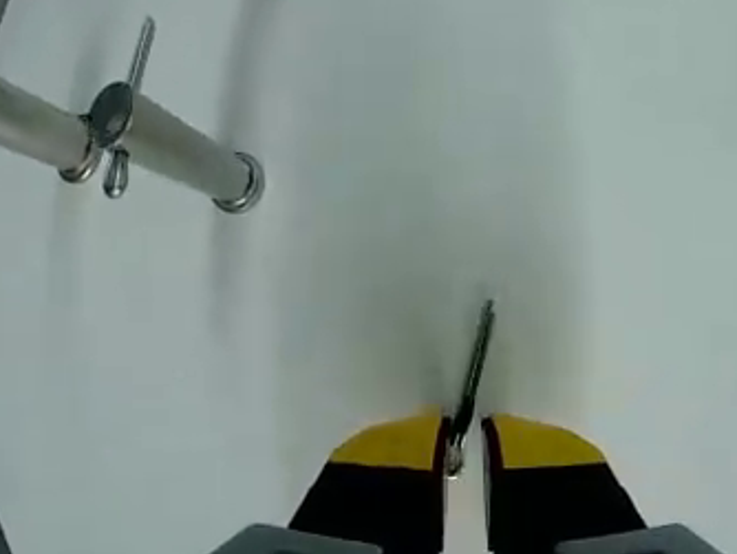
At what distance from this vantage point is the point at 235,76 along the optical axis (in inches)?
5.52

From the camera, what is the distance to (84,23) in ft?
0.512

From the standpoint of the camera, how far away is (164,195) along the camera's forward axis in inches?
5.64

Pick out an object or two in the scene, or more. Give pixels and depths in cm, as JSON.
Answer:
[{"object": "loose cotter pin", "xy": [473, 374], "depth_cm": 12.4}]

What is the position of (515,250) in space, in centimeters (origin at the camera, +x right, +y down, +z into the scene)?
(4.0, -0.7, 12.3)

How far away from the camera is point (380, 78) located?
0.131 metres

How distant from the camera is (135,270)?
0.474 ft

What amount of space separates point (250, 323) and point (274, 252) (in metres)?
0.022

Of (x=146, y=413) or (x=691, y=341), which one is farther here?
(x=146, y=413)

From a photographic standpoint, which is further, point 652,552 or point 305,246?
point 305,246

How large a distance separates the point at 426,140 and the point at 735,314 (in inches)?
4.32

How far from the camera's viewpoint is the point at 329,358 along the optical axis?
0.432 ft

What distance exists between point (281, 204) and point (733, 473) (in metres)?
0.169

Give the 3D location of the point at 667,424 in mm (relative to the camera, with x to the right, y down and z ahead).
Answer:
(86, 48, 114)

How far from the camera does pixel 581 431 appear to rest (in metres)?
0.119

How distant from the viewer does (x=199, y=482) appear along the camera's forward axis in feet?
0.457

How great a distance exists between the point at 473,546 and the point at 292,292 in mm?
94

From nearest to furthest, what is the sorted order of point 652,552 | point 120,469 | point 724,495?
point 652,552 < point 724,495 < point 120,469
